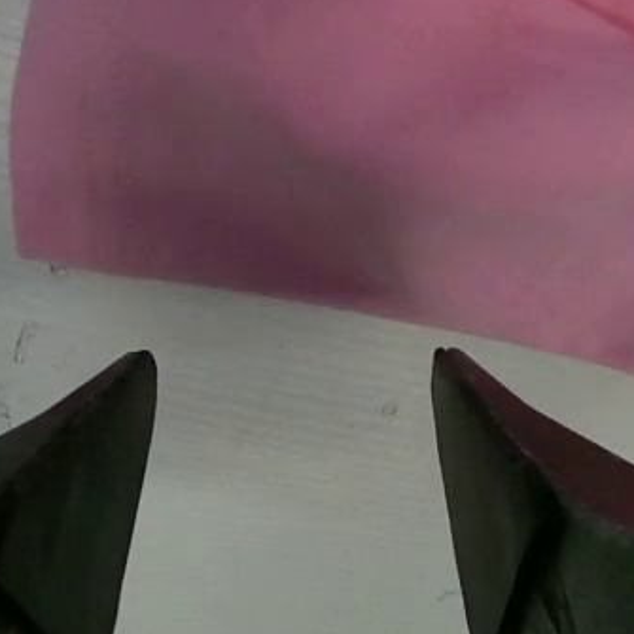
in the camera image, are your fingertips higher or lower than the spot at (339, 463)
higher
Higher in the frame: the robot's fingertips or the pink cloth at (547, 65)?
the pink cloth at (547, 65)
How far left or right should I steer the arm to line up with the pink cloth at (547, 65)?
0.051 meters to the right
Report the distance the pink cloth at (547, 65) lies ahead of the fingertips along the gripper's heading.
~0.042 meters
